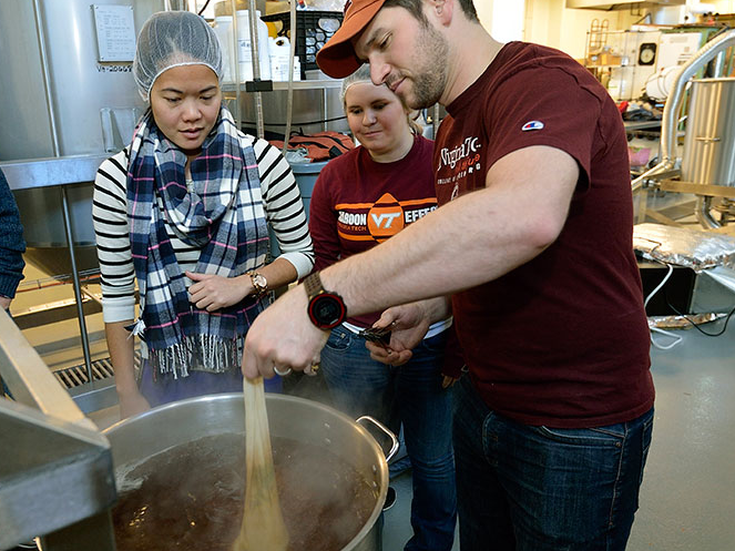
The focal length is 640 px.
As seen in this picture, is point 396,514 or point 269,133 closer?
point 396,514

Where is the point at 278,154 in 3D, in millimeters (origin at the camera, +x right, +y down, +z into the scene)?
(-227, -304, 1599)

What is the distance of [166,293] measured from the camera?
1.49m

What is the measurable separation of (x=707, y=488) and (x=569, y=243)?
170cm

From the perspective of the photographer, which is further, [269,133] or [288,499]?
[269,133]

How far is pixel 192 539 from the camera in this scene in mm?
1021

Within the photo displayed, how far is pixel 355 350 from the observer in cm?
163

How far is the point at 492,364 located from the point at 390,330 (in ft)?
1.35

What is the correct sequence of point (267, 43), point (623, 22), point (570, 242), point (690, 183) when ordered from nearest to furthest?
point (570, 242) → point (267, 43) → point (690, 183) → point (623, 22)

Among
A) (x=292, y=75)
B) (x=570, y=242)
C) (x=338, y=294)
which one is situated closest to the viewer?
(x=338, y=294)

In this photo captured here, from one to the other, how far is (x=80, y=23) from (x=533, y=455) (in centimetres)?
203

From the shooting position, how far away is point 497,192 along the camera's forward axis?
0.76m

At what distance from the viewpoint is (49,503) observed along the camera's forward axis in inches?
14.3

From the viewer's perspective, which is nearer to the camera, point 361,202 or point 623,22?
point 361,202

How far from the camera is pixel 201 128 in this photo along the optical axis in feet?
4.71

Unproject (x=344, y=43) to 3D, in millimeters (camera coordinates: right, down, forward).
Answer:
(-41, -381, 1055)

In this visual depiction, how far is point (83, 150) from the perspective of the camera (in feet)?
7.37

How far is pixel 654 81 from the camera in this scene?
22.9ft

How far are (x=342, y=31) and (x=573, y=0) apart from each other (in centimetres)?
849

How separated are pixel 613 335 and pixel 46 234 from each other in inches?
81.4

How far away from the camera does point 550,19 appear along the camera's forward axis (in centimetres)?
1402

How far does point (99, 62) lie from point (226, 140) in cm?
104

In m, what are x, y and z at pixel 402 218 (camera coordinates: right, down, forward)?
(0.08, -0.13, 1.54)
